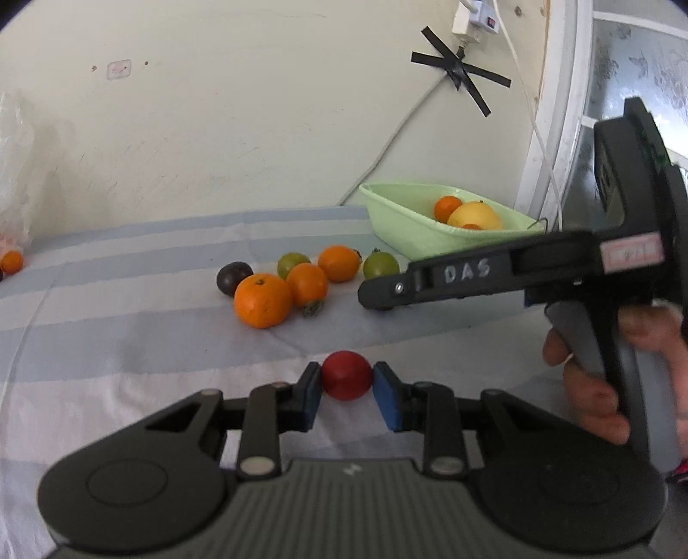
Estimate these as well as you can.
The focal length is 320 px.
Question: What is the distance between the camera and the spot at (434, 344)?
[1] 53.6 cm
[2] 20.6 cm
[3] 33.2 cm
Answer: [2] 20.6 cm

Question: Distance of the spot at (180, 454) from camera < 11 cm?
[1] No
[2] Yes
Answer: [2] Yes

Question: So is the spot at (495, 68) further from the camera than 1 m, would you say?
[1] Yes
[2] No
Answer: [2] No

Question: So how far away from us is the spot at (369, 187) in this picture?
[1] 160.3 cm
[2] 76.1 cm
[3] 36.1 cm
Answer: [3] 36.1 cm

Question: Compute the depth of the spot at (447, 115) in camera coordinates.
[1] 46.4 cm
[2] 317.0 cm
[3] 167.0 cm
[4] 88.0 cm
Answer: [1] 46.4 cm

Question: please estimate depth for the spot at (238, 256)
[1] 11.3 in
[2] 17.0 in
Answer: [1] 11.3 in

